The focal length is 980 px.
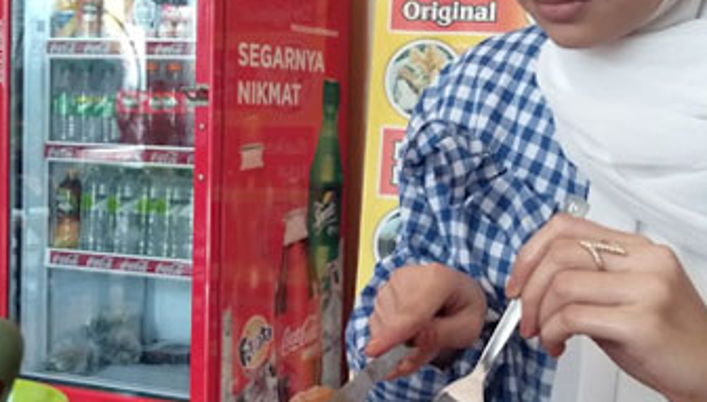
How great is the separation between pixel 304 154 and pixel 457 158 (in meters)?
2.13

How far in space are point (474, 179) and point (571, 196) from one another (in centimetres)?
15

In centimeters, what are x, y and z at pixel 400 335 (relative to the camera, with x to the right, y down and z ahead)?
(5, 15, 110)

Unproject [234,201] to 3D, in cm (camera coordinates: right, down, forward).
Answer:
(-37, 0, 306)

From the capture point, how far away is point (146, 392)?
3.20 meters

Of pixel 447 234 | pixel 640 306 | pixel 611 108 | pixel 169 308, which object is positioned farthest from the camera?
pixel 169 308

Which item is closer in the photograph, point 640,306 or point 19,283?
point 640,306

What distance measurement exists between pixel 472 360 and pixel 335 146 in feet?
7.94

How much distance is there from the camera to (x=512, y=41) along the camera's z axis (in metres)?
1.43

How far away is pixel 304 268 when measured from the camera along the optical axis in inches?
138

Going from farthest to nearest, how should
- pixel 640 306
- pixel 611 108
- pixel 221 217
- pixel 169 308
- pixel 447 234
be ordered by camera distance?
pixel 169 308, pixel 221 217, pixel 447 234, pixel 611 108, pixel 640 306

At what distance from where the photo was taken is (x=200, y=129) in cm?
297

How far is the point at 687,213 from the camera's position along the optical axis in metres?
1.08

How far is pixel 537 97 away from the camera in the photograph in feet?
4.37

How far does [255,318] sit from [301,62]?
882 mm

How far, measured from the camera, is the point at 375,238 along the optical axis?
3390 mm

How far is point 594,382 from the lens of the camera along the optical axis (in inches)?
45.9

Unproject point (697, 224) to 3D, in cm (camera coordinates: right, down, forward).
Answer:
(38, 3, 107)

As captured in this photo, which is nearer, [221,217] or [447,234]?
[447,234]

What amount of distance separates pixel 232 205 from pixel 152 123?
394 mm

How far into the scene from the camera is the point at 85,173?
3.38 metres

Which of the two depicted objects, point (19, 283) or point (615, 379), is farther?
point (19, 283)

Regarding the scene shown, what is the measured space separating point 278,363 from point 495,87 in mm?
2158
